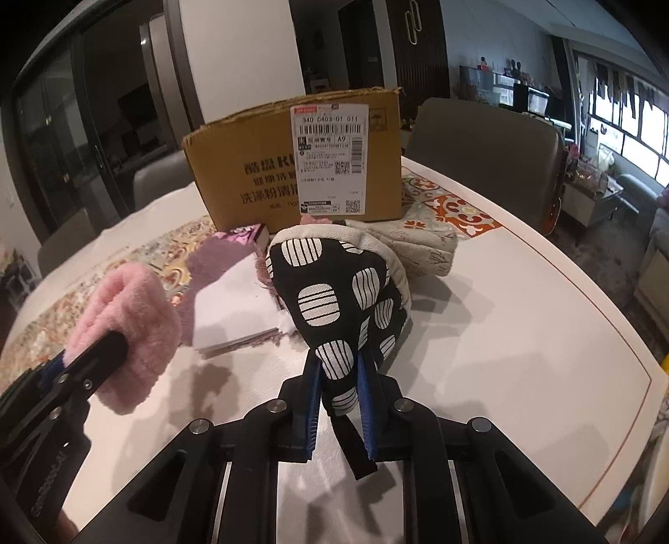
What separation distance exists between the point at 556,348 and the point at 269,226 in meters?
0.322

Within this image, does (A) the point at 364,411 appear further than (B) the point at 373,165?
No

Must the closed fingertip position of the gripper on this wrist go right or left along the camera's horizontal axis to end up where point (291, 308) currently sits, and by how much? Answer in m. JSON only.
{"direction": "left", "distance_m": 0.020}

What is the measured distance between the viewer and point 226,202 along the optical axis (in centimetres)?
26.9

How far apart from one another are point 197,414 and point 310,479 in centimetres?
9.7

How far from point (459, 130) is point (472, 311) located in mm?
406

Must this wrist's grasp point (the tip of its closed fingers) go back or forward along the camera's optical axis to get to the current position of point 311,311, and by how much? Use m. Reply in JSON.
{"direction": "back", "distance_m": 0.028}

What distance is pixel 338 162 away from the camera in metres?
0.241

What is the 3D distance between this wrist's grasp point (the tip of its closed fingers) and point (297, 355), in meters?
0.065

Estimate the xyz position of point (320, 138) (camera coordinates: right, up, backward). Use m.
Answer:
(-0.017, 0.146, -0.221)

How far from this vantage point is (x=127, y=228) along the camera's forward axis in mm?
483

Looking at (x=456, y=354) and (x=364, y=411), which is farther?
(x=456, y=354)

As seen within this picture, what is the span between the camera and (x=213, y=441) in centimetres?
6.1

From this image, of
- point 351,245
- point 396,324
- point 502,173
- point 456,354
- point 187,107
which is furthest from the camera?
point 187,107

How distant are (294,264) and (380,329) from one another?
0.057m

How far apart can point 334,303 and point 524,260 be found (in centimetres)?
23.6

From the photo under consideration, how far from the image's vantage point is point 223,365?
185mm

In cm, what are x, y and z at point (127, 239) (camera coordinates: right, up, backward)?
(-47.2, 11.1, -42.8)

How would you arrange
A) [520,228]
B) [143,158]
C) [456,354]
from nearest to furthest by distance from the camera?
1. [456,354]
2. [520,228]
3. [143,158]

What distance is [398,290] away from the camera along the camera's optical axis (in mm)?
136

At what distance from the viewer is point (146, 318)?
11.0cm

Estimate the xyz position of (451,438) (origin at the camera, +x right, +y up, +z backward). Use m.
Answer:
(0.035, -0.046, -0.064)

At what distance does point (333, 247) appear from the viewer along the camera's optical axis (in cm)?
10.2

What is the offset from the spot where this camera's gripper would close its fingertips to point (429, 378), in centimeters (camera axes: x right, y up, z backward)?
(6.0, -2.3, -2.8)

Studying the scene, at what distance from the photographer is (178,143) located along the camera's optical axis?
48.23 inches

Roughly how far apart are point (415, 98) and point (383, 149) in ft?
8.538

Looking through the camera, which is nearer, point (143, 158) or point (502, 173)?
point (502, 173)
